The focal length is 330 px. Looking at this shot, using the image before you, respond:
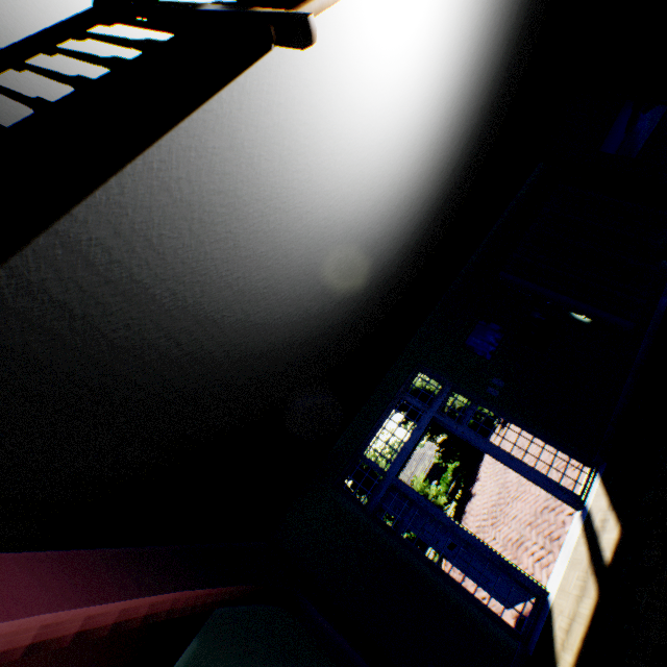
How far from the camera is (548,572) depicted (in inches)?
183

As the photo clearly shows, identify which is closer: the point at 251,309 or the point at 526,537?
the point at 251,309

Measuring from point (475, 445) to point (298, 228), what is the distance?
15.0ft

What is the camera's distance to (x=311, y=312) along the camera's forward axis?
2.74 metres

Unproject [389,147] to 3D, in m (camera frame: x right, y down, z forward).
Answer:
(0.42, -1.40, 2.51)

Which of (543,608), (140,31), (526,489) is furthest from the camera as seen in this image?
(526,489)

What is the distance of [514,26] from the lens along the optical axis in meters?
3.26

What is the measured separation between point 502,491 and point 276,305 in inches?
374

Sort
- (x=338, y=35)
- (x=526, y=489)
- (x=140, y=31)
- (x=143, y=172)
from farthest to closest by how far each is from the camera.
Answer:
1. (x=526, y=489)
2. (x=140, y=31)
3. (x=338, y=35)
4. (x=143, y=172)

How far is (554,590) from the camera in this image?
400 centimetres

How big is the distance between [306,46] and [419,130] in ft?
5.56

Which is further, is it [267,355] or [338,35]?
[267,355]

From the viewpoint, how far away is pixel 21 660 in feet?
6.48

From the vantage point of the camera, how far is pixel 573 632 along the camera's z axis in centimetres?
329

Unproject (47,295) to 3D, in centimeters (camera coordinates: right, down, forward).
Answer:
(-103, -14, 120)

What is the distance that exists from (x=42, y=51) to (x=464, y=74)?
3015mm

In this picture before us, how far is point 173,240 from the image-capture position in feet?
4.88

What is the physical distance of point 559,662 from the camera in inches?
128

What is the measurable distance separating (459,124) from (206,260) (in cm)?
302

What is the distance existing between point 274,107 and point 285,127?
11cm

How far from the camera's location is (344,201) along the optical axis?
93.8 inches

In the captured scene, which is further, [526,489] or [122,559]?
[526,489]

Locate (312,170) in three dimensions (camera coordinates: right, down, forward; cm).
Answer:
(-13, -97, 197)
